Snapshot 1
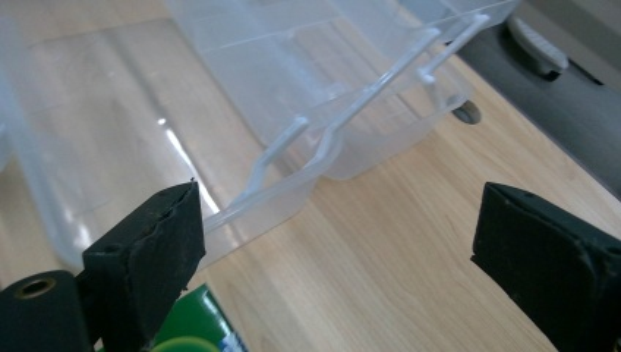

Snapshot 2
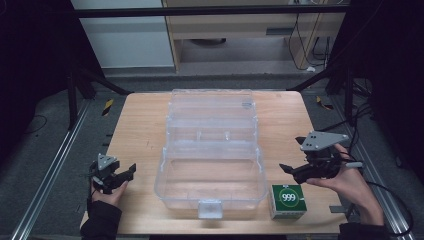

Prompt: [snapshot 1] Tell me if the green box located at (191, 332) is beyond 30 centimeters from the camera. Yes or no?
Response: No.

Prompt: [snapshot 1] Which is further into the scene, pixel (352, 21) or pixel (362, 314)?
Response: Pixel (352, 21).

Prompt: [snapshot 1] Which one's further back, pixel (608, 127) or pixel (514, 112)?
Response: Pixel (608, 127).

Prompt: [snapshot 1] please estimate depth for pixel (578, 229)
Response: ~6.6 centimeters.

